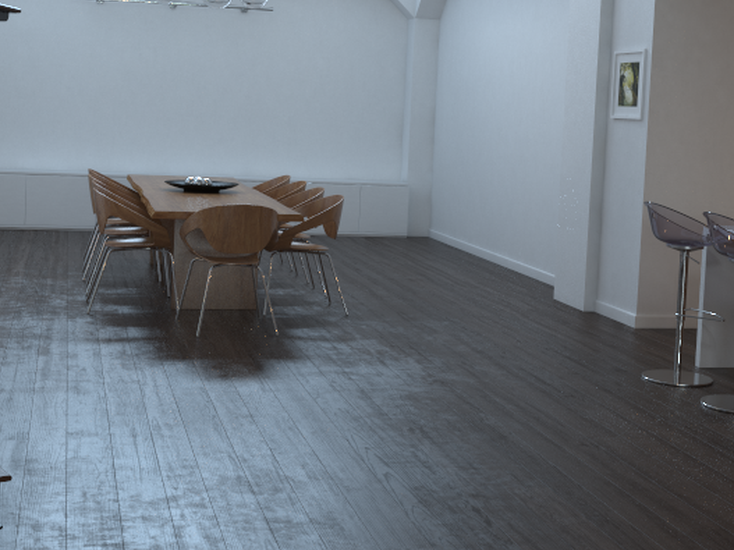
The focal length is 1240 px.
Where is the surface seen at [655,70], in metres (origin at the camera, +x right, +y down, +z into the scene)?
(2.03, -1.44, 8.59)

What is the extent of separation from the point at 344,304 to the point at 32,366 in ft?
8.79

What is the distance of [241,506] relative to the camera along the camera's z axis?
458 cm

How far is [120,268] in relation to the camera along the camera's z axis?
1068 centimetres

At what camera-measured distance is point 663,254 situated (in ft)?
28.9

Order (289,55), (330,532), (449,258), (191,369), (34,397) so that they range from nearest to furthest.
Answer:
1. (330,532)
2. (34,397)
3. (191,369)
4. (449,258)
5. (289,55)

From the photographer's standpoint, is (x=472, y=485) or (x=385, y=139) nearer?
(x=472, y=485)

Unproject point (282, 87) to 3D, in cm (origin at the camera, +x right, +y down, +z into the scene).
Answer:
(-98, -218, 1419)

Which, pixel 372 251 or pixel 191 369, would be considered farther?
pixel 372 251

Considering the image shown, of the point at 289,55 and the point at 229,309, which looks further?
the point at 289,55

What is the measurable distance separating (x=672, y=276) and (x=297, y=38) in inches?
263

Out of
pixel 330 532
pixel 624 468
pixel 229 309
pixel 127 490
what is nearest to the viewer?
pixel 330 532

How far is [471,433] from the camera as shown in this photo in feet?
18.8

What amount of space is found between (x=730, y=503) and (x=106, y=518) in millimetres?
2372

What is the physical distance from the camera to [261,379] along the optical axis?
262 inches

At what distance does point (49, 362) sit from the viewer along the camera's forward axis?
6.83 metres

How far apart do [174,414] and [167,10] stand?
882cm

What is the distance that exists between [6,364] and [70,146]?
738cm

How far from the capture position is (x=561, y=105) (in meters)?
10.7

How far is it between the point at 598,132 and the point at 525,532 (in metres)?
5.38

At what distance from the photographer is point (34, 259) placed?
10964 millimetres

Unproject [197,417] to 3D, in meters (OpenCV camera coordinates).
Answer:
(-0.79, 0.66, 5.82)

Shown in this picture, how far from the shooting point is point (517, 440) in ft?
18.5
